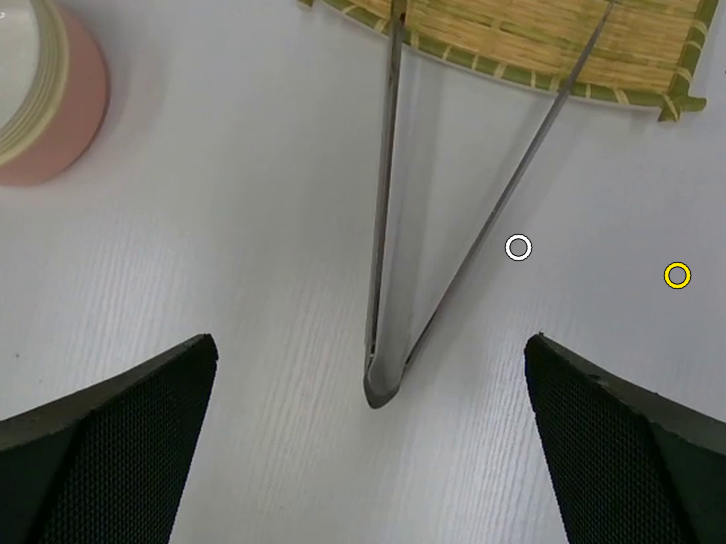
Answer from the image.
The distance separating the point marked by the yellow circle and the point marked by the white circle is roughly 83mm.
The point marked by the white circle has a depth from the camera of 274mm.
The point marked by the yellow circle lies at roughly 263mm from the camera.
